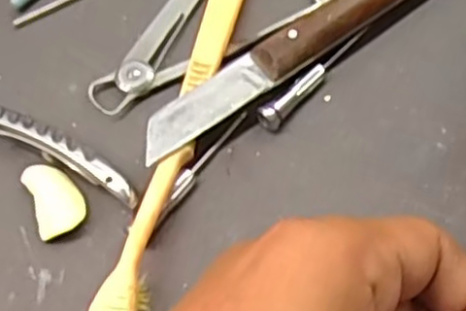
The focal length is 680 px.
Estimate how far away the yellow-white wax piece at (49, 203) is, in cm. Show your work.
Endpoints: (36, 164), (61, 237)
True span ≈ 2.6 cm
Span in the image = √((61 - 36)² + (237 - 164)²) = 77 px
Distance from the camera = focal length · true span / span in the image = 680 · 2.6 / 77 = 23.0 cm
